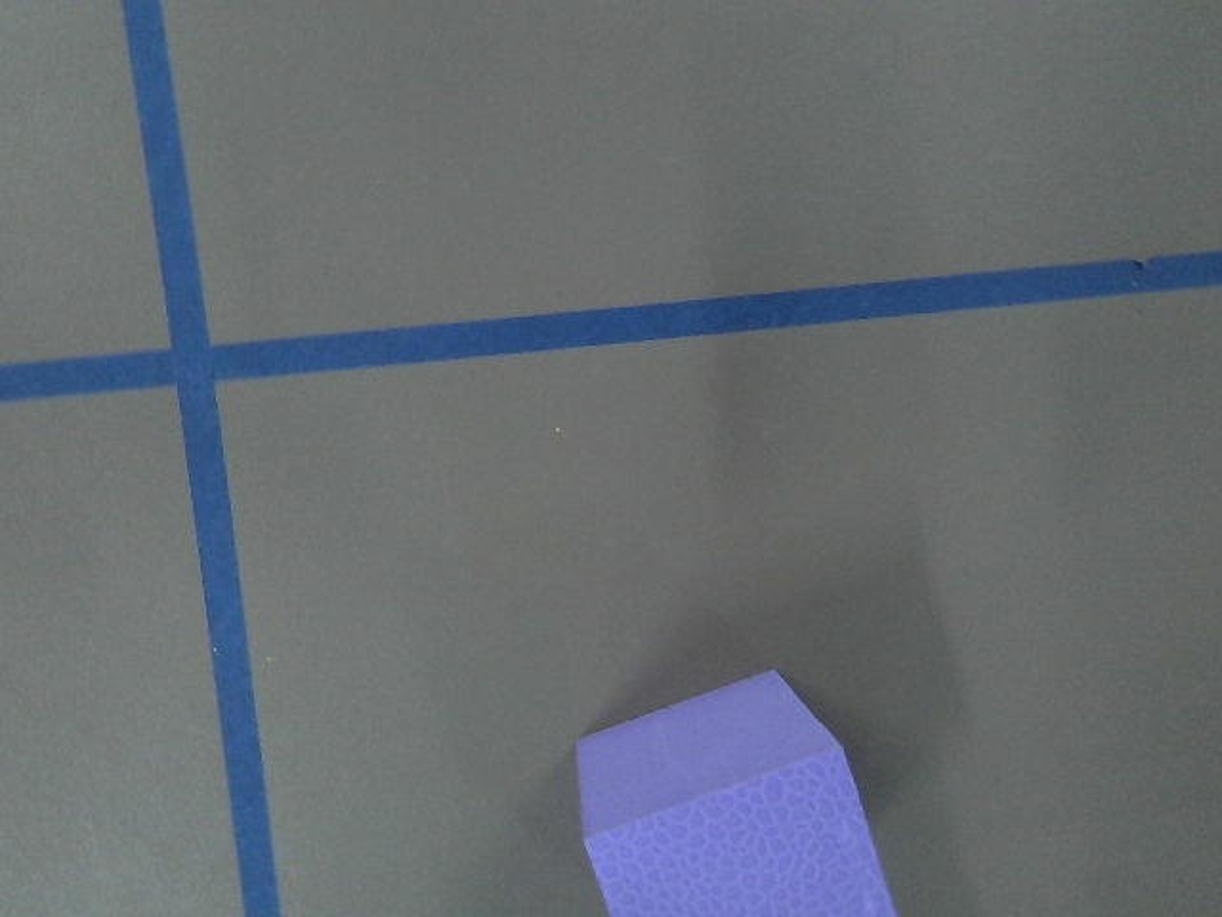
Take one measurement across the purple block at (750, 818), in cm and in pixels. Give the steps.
Real size ≈ 6.1 cm
Edges: (593, 868), (855, 786)
Apparent size = √((855 − 593)² + (868 − 786)²) = 275 px
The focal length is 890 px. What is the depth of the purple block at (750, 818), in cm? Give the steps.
Depth = focal length × real size ÷ apparent size = 890 × 6.1 ÷ 275 = 19.7 cm
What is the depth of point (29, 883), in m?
0.250
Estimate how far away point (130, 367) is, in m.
0.240
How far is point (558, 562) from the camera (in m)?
0.252
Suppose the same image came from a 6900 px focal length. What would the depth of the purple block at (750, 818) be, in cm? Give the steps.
Depth = focal length × real size ÷ apparent size = 6900 × 6.1 ÷ 275 = 153.1 cm
